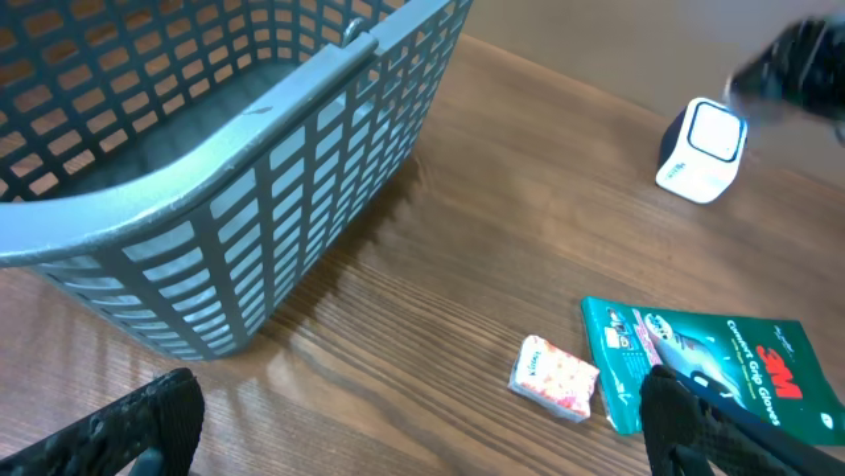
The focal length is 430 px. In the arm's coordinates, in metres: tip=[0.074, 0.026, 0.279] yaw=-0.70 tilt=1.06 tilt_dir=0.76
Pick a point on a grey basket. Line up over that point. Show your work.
Grey basket: pixel (277, 198)
Going straight down, the gripper lands: below the picture
Error right in the picture ≈ -0.060 m
Error up in the picture ≈ 0.114 m
Picture right, in the arm's axes = (cos(yaw), sin(yaw)) = (cos(-0.70), sin(-0.70)) = (0.765, -0.644)
Picture up, in the arm's axes = (-sin(yaw), cos(yaw)) = (0.644, 0.765)
Move = error right · picture right + error up · picture up = -0.060 · (0.765, -0.644) + 0.114 · (0.644, 0.765) = (0.028, 0.126) m
Target = tip + move = (0.074, 0.026) + (0.028, 0.126) = (0.102, 0.152) m
Length of the move = √(0.028² + 0.126²) = 0.129 m
Lined up before the move (within 0.02 m)? 0.129 ≥ 0.02, so no
